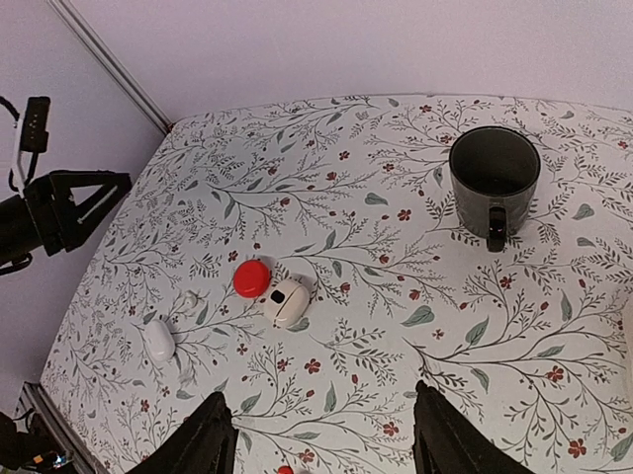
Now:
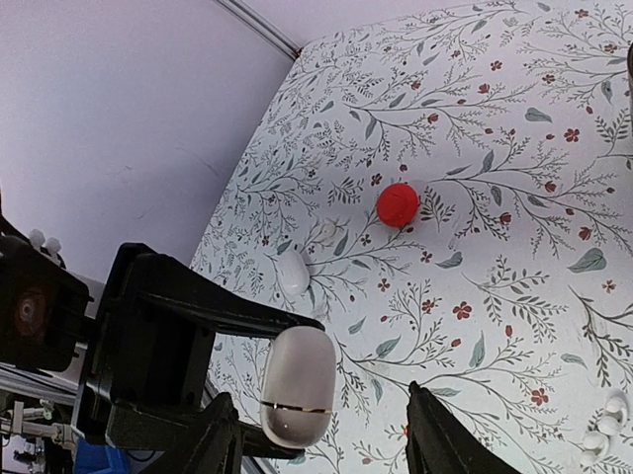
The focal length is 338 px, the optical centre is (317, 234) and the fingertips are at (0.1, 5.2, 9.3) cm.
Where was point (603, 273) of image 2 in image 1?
[432, 324]
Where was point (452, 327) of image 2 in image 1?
[305, 380]
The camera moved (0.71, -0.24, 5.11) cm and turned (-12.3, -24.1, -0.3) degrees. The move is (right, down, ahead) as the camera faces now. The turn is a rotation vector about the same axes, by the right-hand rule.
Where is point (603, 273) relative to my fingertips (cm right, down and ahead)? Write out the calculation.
Same point in image 1: (432, 324)
Lens distortion: too large to triangulate
Estimated depth ≈ 19.9 cm
Right of the camera ≈ 22.6 cm
Down from the camera ≈ 3.0 cm
From the fingertips = (right, down, depth) - fingertips = (22.6, 3.0, 19.9) - (0.1, 5.2, 9.3) = (22.5, -2.2, 10.6) cm
Would closing now pinch that exact spot? no
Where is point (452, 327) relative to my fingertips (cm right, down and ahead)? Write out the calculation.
Same point in image 1: (305, 380)
Lens distortion: too large to triangulate
Estimated depth ≈ 28.0 cm
Right of the camera ≈ 12.1 cm
Down from the camera ≈ 8.3 cm
From the fingertips = (right, down, depth) - fingertips = (12.1, 8.3, 28.0) - (0.1, 5.2, 9.3) = (12.0, 3.1, 18.7) cm
Would closing now pinch that exact spot? no
